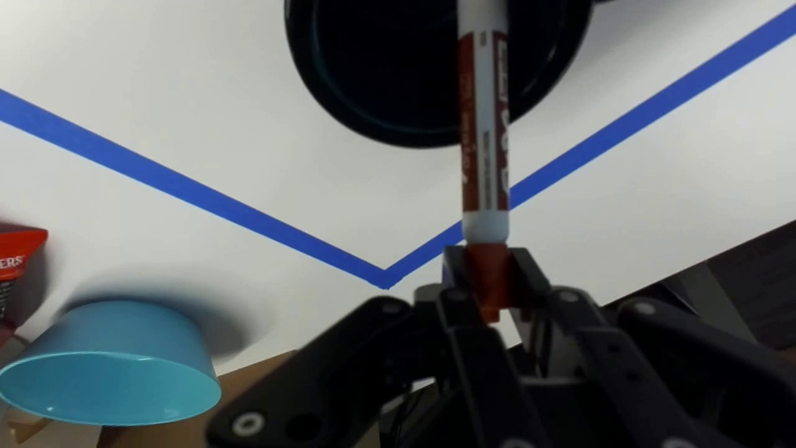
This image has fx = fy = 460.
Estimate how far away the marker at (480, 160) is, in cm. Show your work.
Real span ≈ 1.5 cm
Edges: (462, 161), (507, 160)
Span in pixels = sqrt((507 - 462)^2 + (161 - 160)^2) = 45 px
Depth = focal length * real span / span in pixels = 460 * 1.5 / 45 = 15.3 cm
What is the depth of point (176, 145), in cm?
29.2
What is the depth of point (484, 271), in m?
0.156
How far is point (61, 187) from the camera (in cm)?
30.8
